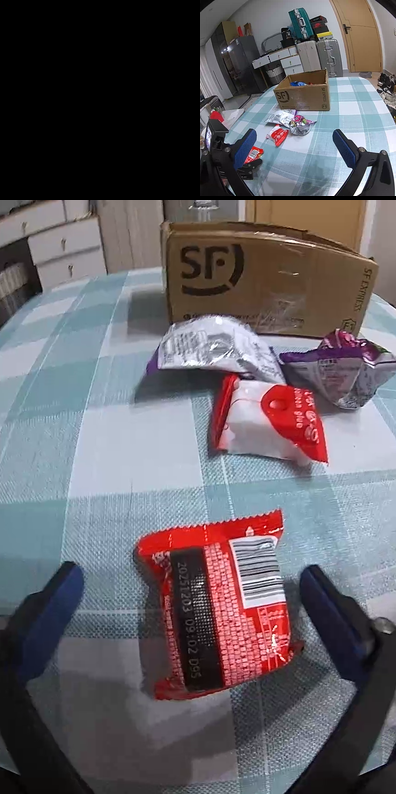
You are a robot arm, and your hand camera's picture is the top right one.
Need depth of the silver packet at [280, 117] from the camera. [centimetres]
31.2 centimetres.
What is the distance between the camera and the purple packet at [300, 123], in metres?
0.237 metres.
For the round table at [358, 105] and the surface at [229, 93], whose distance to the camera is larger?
The surface at [229, 93].
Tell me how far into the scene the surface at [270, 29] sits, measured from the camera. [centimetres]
163.9 centimetres.
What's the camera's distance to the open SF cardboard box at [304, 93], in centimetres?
30.8 centimetres.
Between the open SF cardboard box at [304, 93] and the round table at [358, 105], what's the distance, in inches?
8.3 inches.
